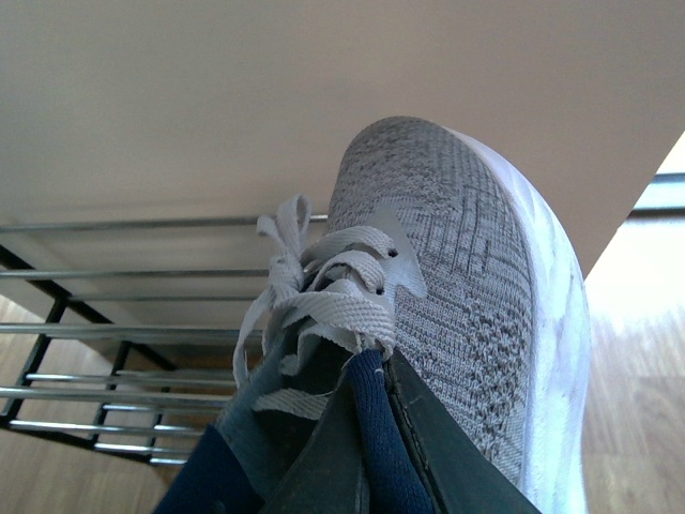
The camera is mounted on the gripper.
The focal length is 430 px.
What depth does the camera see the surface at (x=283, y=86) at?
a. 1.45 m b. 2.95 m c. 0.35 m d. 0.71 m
c

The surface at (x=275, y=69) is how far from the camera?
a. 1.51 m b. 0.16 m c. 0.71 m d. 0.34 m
d

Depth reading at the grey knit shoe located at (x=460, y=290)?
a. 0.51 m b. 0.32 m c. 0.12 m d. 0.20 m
c

